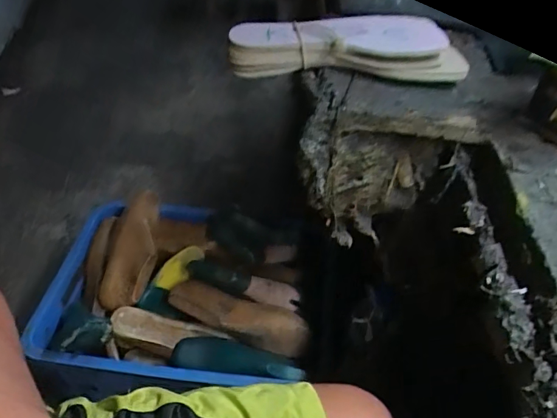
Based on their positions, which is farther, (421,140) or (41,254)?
(41,254)

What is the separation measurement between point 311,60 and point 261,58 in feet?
0.174

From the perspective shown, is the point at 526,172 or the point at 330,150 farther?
the point at 330,150

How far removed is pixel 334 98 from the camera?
44.6cm

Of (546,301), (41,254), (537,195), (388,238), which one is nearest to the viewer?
(546,301)

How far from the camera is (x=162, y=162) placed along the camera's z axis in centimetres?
151.5

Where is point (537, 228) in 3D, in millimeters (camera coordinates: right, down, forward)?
(208, 15, 364)

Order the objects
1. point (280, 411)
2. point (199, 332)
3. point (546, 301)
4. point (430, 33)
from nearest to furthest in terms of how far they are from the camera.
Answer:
1. point (546, 301)
2. point (280, 411)
3. point (430, 33)
4. point (199, 332)

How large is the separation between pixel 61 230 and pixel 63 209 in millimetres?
60

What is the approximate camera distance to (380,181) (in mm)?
510

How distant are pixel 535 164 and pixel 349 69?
205 mm

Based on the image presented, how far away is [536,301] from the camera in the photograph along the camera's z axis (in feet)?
1.114

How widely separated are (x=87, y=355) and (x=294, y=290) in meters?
0.360

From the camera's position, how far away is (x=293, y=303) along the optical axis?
0.820 metres

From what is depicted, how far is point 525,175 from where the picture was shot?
0.401m

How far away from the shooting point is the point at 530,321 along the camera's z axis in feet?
1.107

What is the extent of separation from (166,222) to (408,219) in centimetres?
54.7

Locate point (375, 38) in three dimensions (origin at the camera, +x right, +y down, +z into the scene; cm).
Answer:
(10.1, -17.8, 47.3)

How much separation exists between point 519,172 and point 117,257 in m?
0.697

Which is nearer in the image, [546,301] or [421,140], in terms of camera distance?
[546,301]

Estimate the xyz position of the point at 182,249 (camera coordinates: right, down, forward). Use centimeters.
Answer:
(-19.2, 8.0, 90.1)

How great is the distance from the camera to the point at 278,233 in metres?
0.920

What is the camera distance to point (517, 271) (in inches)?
14.24
